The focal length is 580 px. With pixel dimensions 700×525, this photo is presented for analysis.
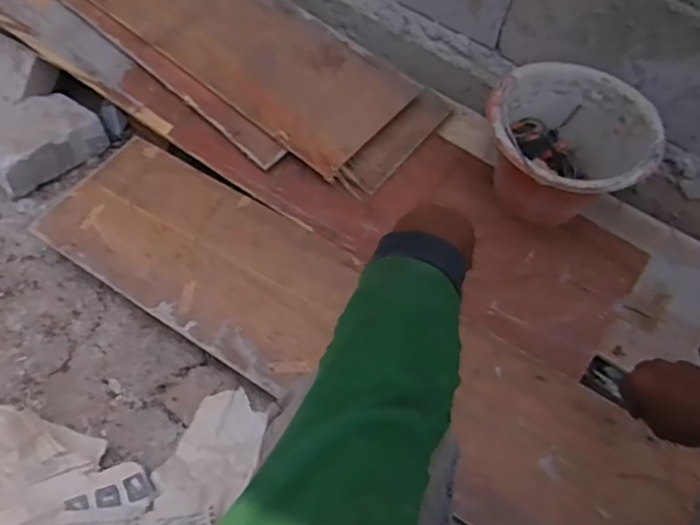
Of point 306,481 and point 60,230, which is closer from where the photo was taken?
point 306,481

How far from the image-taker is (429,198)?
3.357ft

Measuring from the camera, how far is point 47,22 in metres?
1.158

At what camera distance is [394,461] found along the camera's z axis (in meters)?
0.274

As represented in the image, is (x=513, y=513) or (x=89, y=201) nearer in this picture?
(x=513, y=513)

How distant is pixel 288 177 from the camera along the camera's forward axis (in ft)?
3.265

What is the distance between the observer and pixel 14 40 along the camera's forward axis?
1209 millimetres

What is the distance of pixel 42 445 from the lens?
0.745 metres

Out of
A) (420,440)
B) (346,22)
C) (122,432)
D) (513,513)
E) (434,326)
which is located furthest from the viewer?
(346,22)

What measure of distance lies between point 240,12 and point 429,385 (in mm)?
1005

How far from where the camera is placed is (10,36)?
118.8 cm

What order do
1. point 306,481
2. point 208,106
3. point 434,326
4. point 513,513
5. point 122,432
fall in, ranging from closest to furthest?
point 306,481
point 434,326
point 513,513
point 122,432
point 208,106

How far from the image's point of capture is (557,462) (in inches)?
29.51

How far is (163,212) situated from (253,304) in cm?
24.5

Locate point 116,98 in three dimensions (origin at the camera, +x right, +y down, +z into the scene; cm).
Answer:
(-43.5, -30.3, 107.4)

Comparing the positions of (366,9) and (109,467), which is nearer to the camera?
(109,467)

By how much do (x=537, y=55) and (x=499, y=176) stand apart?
25.6cm

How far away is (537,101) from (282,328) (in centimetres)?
54.0

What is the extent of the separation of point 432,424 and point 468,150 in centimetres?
81.6

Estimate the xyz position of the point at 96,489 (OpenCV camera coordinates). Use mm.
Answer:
(-334, 300, 743)

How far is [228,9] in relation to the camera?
1136mm

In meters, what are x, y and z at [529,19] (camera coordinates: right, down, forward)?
(0.304, -0.412, 1.013)

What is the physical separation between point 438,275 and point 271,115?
2.231ft
